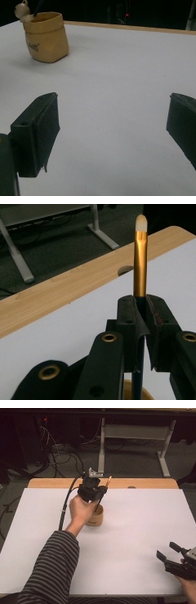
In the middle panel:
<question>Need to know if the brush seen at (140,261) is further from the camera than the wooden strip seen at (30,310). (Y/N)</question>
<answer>N</answer>
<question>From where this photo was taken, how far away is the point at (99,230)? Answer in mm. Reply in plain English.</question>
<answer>The point at (99,230) has a depth from the camera of 1687 millimeters.</answer>
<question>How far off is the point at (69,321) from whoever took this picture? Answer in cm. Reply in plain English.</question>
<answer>The point at (69,321) is at a depth of 29.3 centimeters.</answer>
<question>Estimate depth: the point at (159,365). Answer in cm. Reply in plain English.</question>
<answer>Seen from the camera, the point at (159,365) lies at a depth of 7.8 centimeters.</answer>
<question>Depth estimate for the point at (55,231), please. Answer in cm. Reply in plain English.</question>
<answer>In camera coordinates, the point at (55,231) has a depth of 178.2 centimeters.</answer>
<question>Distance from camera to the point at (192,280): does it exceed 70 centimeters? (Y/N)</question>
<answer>N</answer>
